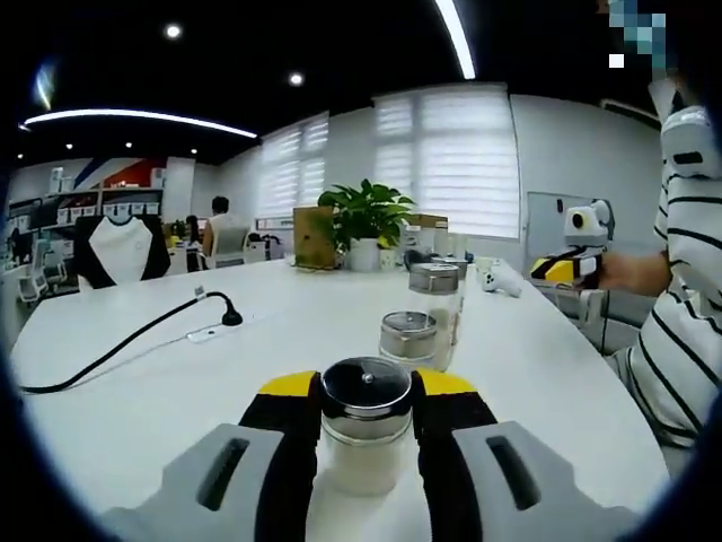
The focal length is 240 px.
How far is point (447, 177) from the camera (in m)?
2.275
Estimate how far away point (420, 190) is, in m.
2.429
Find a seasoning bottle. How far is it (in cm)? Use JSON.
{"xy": [364, 390], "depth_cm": 9.0}
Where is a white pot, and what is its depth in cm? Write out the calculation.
Location: (364, 251)
Opposite edges: (348, 255), (378, 255)
Span in the image = 378 - 348 = 30 px
Actual span ≈ 11.8 cm
Depth = focal length * actual span / span in the image = 240 * 11.8 / 30 = 94.4 cm
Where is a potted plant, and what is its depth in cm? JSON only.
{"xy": [369, 213], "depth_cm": 88.0}
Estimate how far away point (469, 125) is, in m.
2.061
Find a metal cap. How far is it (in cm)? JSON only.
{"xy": [437, 279], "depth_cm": 22.4}
